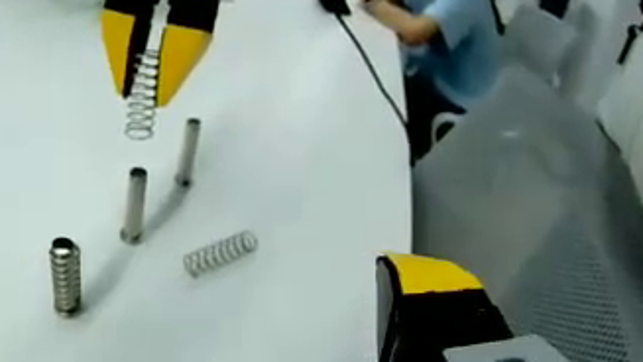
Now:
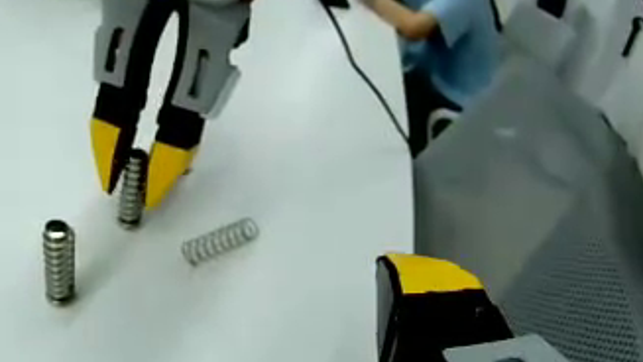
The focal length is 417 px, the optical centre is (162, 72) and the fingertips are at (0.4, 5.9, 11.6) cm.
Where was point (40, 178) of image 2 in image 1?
[46, 194]
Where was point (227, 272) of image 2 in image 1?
[228, 283]
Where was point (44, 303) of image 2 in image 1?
[52, 315]
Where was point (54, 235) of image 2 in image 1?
[60, 251]
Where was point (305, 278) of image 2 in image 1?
[304, 287]
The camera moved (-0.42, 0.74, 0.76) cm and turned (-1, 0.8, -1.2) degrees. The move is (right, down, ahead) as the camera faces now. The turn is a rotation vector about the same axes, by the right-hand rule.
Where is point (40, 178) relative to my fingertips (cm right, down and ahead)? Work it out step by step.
Match in image 1: (46, 194)
Lens distortion: small
With the camera's turn undone = (46, 194) rotated by (1, -0.8, 1.2) degrees = (38, 184)
Parallax in y = 184 - 178 = 6 px, too small to triangulate
Depth by eye: about 29.6 cm
Right of the camera: about -9.2 cm
Down from the camera: about 7.9 cm
From the fingertips = (right, down, depth) - fingertips = (-9.2, 7.9, 29.6) - (0.4, 5.9, 11.6) = (-9.6, 2.0, 18.0) cm
Between the fingers? no
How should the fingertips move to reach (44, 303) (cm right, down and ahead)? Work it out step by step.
Match in image 1: (52, 315)
Lens distortion: too large to triangulate
Depth by eye: about 19.9 cm
Right of the camera: about -6.6 cm
Down from the camera: about 12.8 cm
From the fingertips = (right, down, depth) - fingertips = (-6.6, 12.8, 19.9) - (0.4, 5.9, 11.6) = (-7.0, 6.9, 8.3) cm
Between the fingers? no
